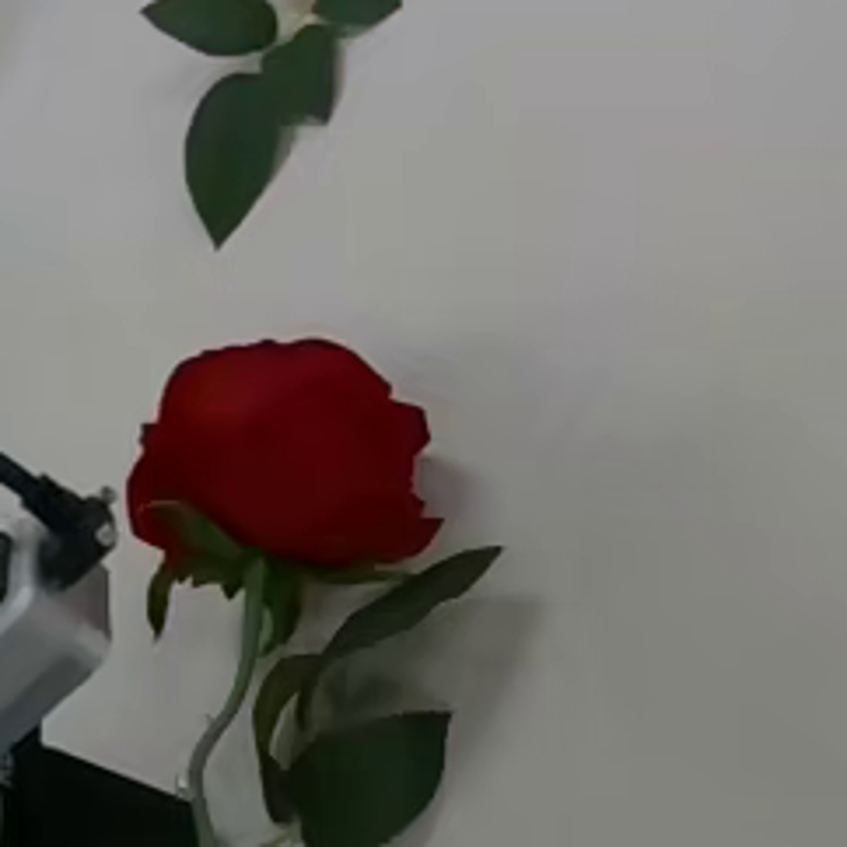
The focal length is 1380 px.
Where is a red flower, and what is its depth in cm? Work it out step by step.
Pixel: (309, 453)
Endpoints: (140, 460), (423, 449)
Size in the image = sqrt((423 - 140)^2 + (460 - 449)^2) = 283 px
Actual size: about 7.9 cm
Distance from the camera = focal length * actual size / size in the image = 1380 * 7.9 / 283 = 38.5 cm
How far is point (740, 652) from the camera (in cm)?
33.7
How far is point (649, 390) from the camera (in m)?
0.386
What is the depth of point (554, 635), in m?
0.372
